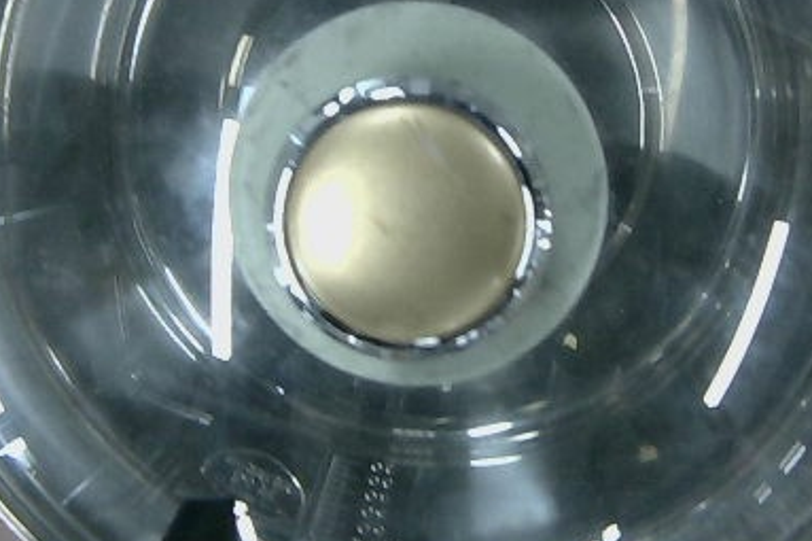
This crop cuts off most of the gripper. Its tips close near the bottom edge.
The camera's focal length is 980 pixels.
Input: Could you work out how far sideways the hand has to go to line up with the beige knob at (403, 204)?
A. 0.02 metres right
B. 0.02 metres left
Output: B
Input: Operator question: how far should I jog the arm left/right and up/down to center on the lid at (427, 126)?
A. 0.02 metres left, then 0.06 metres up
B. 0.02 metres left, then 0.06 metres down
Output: A
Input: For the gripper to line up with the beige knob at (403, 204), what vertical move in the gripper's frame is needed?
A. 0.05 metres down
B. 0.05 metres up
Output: B
